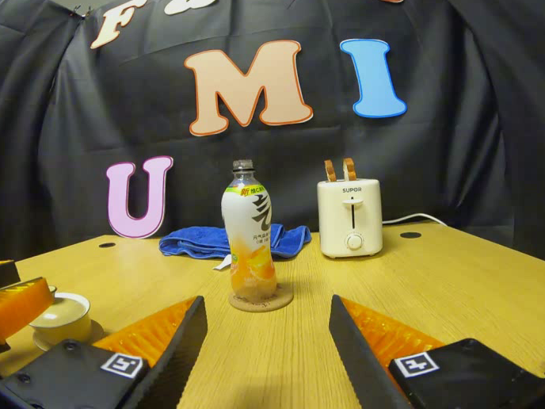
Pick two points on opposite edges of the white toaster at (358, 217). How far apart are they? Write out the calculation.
Actual size: about 14.0 cm
Edges: (318, 220), (381, 216)
Size in the image = sqrt((381 - 318)^2 + (220 - 216)^2) = 63 px
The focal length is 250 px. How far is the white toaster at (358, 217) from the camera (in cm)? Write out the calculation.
Depth = focal length * actual size / size in the image = 250 * 14.0 / 63 = 55.6 cm
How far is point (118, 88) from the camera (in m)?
0.876
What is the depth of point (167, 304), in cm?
32.9
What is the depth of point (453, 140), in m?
0.777
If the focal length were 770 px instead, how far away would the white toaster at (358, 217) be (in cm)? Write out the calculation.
Depth = focal length * actual size / size in the image = 770 * 14.0 / 63 = 171.1 cm
